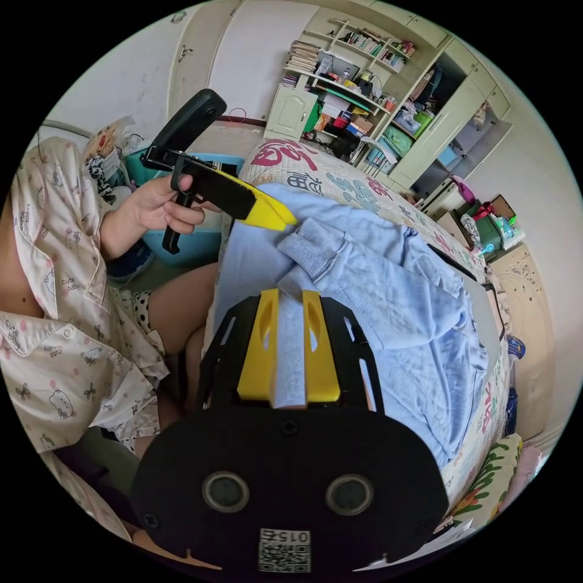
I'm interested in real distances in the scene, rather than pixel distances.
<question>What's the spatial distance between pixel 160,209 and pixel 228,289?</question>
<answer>~0.173m</answer>
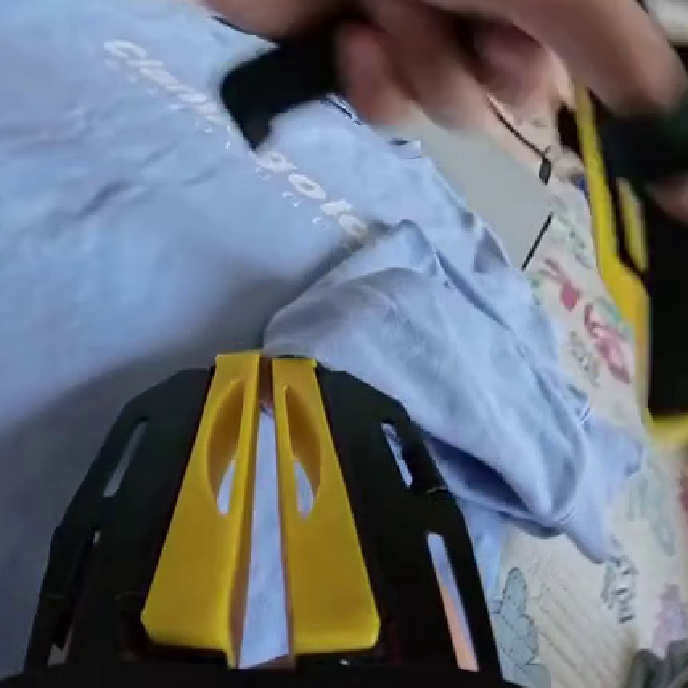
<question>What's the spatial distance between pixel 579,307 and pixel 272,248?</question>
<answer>~0.615m</answer>
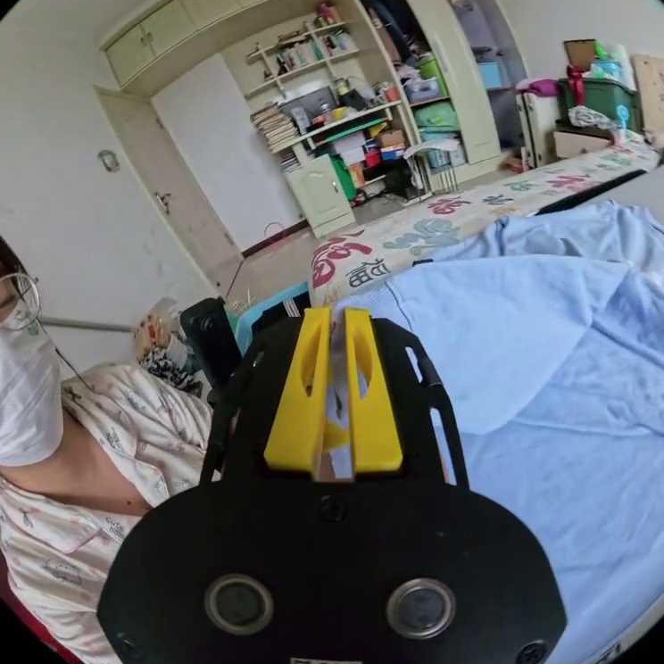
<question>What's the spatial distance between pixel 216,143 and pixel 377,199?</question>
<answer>~2.278m</answer>
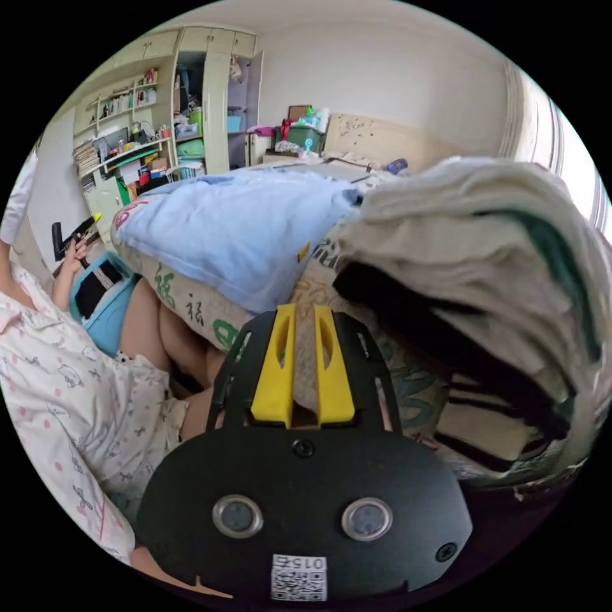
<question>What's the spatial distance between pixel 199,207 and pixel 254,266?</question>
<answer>~0.347m</answer>
